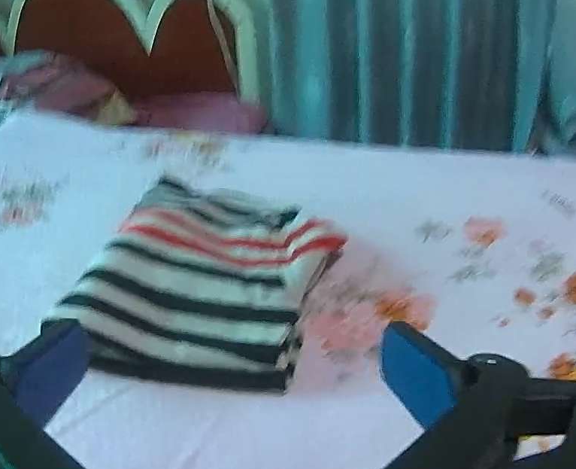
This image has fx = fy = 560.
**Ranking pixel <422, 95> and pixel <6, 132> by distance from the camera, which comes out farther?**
Pixel <422, 95>

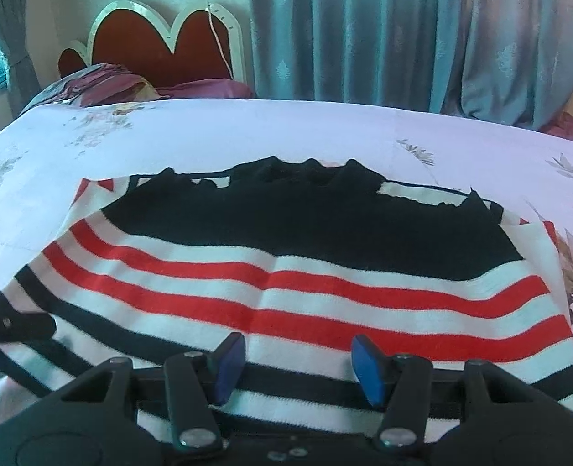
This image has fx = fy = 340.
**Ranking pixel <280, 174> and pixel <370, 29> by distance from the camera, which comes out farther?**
Pixel <370, 29>

